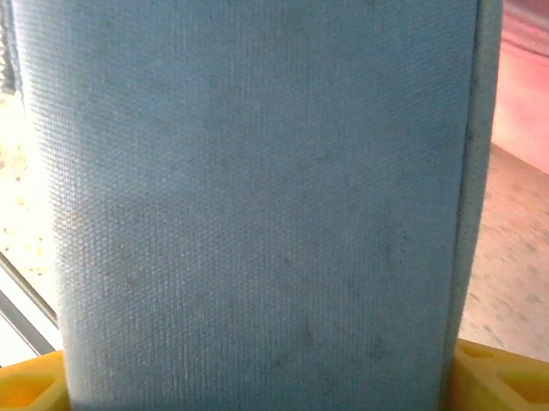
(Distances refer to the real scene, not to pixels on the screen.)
How far is point (220, 322) from point (503, 375)?
Answer: It comes to 53 mm.
How far off is point (503, 375) from whoever took this picture?
Answer: 69 mm, roughly.
Need depth of point (475, 397) from the camera.
Answer: Close to 68 mm.
Check whether the distance from the camera to point (508, 34) is below 50 mm. True or false?
Answer: False
Please determine how far apart point (508, 34) and point (234, 325) are.
Answer: Around 123 mm.
Distance of point (6, 404) from the lens?
Answer: Point (6, 404) sits about 68 mm away.
Need to know the nearer one: point (234, 325) or point (45, 331).
Answer: It looks like point (234, 325) is nearer.
Compute the depth of point (220, 322) in camera coordinates.
Answer: 61 mm, roughly.
